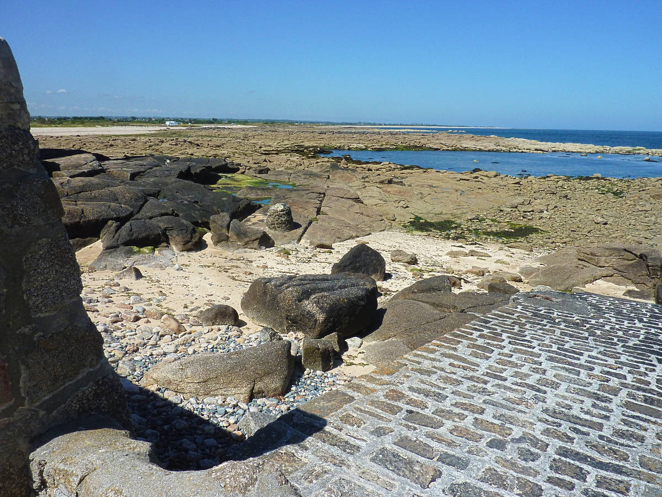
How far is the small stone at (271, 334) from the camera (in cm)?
642.6
